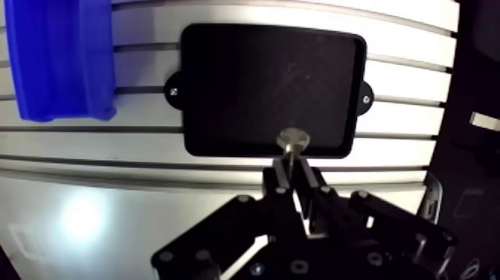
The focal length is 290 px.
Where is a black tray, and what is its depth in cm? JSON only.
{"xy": [268, 81], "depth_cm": 30.8}
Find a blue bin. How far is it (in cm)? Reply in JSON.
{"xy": [62, 59], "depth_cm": 29.2}
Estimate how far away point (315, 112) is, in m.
0.322
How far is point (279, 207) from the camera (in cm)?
12.1
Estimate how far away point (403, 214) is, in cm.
11.1
